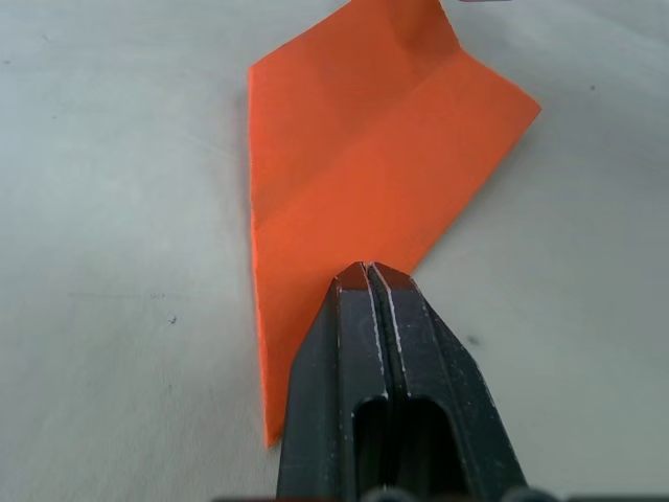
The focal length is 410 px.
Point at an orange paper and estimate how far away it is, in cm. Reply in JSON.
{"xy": [379, 126], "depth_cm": 12.8}
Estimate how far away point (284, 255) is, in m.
0.100
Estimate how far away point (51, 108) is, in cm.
12.0
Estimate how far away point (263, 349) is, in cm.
9.0
